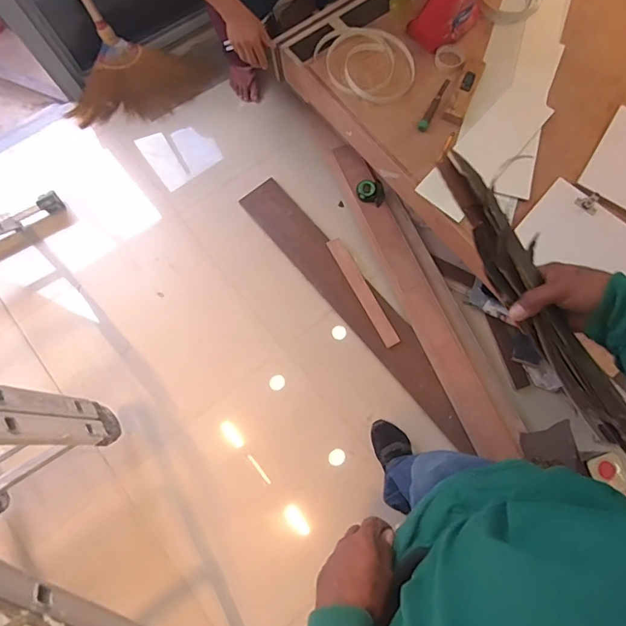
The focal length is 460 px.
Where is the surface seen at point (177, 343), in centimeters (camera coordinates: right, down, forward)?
(-41.9, 9.4, 151.6)

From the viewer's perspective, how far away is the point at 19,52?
1.806 metres

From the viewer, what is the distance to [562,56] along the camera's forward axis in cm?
132.9

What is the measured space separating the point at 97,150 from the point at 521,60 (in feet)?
5.644

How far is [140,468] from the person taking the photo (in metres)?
1.413

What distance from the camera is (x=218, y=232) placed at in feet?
5.445

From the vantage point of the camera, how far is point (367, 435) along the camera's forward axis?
136.6cm

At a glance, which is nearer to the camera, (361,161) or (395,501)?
(395,501)

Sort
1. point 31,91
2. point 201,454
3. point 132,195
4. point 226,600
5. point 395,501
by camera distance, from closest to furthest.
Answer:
1. point 395,501
2. point 226,600
3. point 201,454
4. point 31,91
5. point 132,195

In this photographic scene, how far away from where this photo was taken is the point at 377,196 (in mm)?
1526

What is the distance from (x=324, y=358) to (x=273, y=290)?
11.06 inches

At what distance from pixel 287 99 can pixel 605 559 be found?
169.2cm

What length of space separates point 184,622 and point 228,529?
22.9 cm

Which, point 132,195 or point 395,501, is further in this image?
point 132,195

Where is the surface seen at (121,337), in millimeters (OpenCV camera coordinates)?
(-594, 74, 1525)

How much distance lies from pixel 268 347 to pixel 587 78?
4.168ft

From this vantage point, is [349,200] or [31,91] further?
[31,91]

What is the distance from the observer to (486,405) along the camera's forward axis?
1331 millimetres

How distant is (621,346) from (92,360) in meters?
1.450

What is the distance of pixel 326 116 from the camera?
145.0 centimetres

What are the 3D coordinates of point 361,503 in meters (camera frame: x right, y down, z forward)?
(0.147, 0.548, 1.349)

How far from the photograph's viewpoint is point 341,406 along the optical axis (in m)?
1.415

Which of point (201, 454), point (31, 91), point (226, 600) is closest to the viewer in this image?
point (226, 600)
